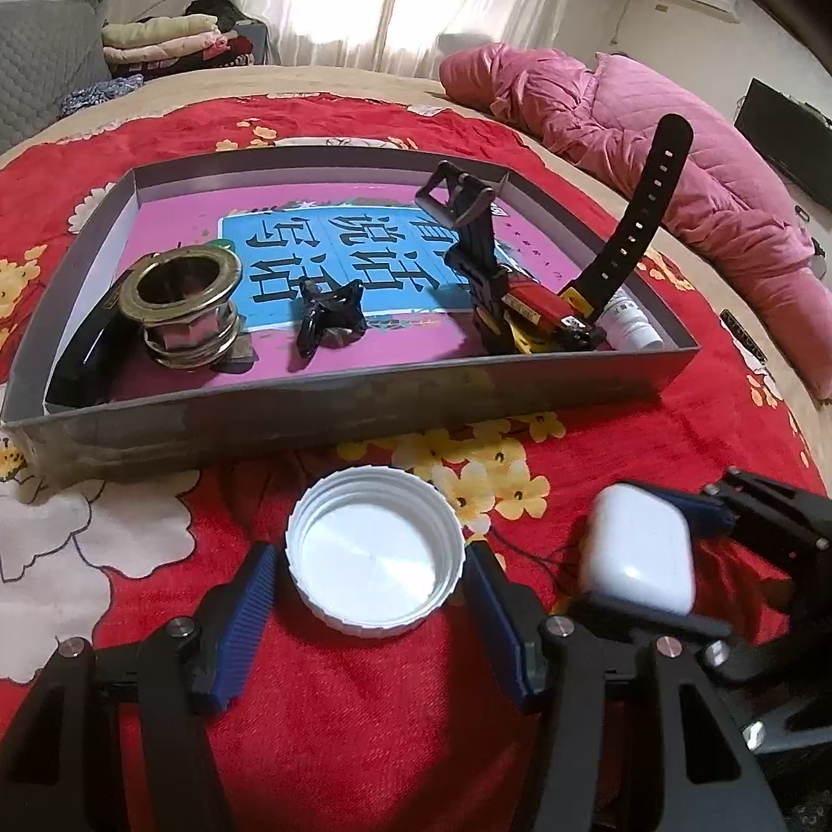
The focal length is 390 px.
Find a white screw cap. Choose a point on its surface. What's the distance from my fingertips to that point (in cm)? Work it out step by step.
Where the fingertips would meet: pixel (372, 550), depth ≈ 13.1 cm
White screw cap: pixel (374, 564), depth ≈ 10.9 cm
Forward = object depth - fingertip depth = 10.9 - 13.1 = -2.2 cm
Right of the fingertips ≈ 0.1 cm
Down from the fingertips ≈ -0.2 cm
Total distance = sqrt(forward^2 + right^2 + down^2) = sqrt((-2.2)^2 + 0.1^2 + (-0.2)^2) = 2.2 cm
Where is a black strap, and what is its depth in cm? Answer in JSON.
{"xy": [624, 257], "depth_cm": 13.1}
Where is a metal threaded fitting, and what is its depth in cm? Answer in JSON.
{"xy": [185, 307], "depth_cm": 10.1}
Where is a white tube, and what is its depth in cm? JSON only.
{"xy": [633, 323], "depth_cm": 16.1}
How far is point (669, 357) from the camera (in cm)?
14.6
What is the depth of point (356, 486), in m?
0.117
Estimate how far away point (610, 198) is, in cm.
48.2
